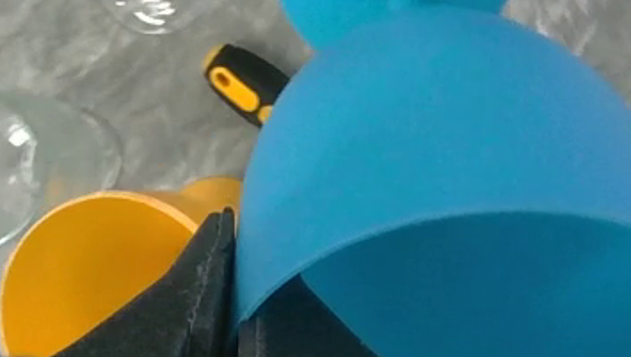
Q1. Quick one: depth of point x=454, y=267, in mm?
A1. Approximately 148 mm

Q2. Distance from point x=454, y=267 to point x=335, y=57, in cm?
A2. Approximately 4.6 cm

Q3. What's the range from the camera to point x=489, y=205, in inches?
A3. Approximately 3.5 in

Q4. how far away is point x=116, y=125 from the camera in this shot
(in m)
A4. Approximately 0.418 m

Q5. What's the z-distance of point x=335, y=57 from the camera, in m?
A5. Approximately 0.134 m

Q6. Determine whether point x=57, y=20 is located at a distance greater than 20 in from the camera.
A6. No

